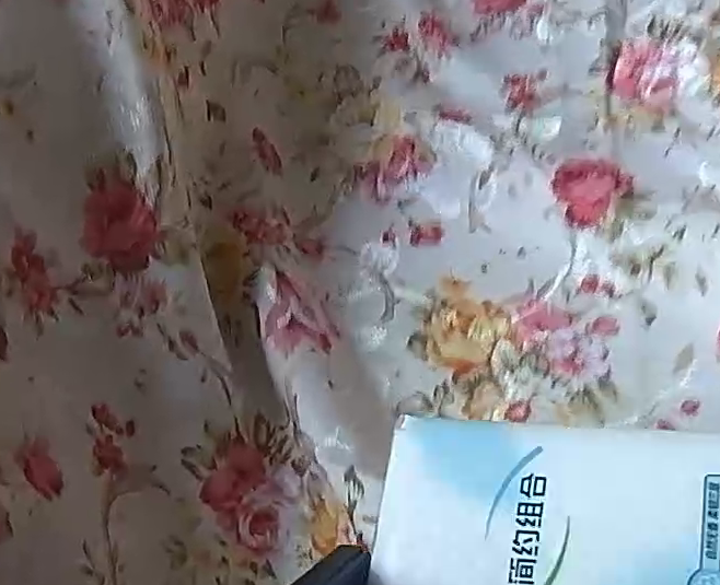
What depth would a depth sensor at the camera report for the spot at pixel <455, 37> (centimetres)?
Answer:
~27.1 centimeters
What's the camera depth reading for the spot at pixel <18, 218> (centimetres)?
Answer:
~18.1 centimeters
Which is closer: the spot at pixel <362, 201>, the spot at pixel <129, 400>?
Answer:
the spot at pixel <129, 400>
For this image, determine the depth of the spot at pixel <287, 452>. (Unit: centimetres)
Answer:
~21.5 centimeters
How much is the distance from the spot at pixel <591, 268> to the spot at pixel <287, 452> (centimetres)?
Answer:
~9.4 centimeters
